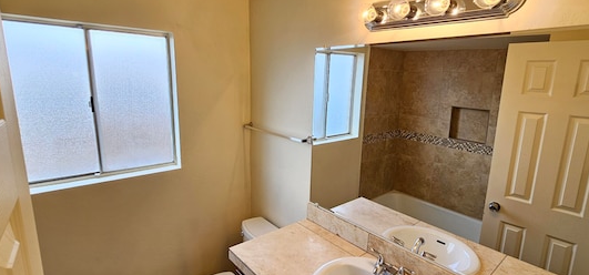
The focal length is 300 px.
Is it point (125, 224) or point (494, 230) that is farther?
point (125, 224)

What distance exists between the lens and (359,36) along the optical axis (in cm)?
148

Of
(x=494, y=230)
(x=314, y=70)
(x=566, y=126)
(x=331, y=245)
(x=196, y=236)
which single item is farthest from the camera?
(x=196, y=236)

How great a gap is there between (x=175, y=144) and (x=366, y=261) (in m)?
1.51

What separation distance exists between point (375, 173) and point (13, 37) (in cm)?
198

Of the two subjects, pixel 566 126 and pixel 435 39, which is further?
pixel 435 39

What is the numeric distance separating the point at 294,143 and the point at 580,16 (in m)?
1.43

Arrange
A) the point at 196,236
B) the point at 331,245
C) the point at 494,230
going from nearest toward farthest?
the point at 494,230, the point at 331,245, the point at 196,236

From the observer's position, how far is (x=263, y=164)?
2.30 m

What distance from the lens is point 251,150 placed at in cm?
242

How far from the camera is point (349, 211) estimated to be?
1564mm

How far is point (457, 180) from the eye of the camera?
1.21 metres

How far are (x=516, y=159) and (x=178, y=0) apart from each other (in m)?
1.98

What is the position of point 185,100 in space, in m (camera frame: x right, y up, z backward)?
(-0.75, 0.25, -2.02)

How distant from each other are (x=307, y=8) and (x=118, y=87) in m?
1.29

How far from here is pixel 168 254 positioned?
212 cm

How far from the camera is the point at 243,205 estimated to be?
2.49 meters

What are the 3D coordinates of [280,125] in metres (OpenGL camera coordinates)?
(-0.11, 0.08, -2.08)

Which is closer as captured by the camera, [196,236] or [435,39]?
[435,39]

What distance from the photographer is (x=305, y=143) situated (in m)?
1.89

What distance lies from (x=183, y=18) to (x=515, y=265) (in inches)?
84.2

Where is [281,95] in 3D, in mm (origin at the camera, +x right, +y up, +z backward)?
(-95, 284, -2033)

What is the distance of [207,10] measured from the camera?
2.01m
